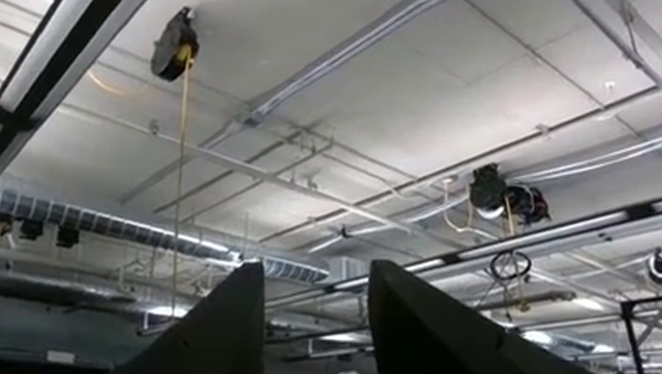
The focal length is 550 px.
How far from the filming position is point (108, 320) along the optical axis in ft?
16.420

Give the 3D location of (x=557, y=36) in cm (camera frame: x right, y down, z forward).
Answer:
(104.9, -70.5, 273.2)

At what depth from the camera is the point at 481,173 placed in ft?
13.229

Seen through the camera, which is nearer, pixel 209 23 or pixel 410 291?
pixel 410 291

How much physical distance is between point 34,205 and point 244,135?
1.512 meters

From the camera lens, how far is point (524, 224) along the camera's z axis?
419.3 cm

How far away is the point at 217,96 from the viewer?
2.972 meters

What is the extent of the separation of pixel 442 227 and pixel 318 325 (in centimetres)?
167.3

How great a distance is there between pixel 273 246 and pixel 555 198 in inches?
88.69

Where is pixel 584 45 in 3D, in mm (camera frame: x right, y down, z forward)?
(1205, -681, 2813)

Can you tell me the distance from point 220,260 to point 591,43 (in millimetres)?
3014

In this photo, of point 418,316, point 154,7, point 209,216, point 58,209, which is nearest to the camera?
point 418,316

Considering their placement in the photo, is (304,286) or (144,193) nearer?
(144,193)

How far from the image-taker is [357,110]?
3204mm

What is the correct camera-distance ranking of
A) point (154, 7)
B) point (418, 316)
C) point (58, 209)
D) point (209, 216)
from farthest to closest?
1. point (209, 216)
2. point (58, 209)
3. point (154, 7)
4. point (418, 316)

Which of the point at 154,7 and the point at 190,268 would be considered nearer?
the point at 154,7

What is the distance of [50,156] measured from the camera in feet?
11.181

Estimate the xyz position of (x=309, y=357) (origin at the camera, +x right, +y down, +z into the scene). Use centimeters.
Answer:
(-21.6, 162.5, 525.7)

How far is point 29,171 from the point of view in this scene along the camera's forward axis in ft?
11.681

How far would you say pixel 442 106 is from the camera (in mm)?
3230

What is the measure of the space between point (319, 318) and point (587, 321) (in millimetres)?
2459

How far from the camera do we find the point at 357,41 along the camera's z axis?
2.621m

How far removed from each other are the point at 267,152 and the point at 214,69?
2.998 feet
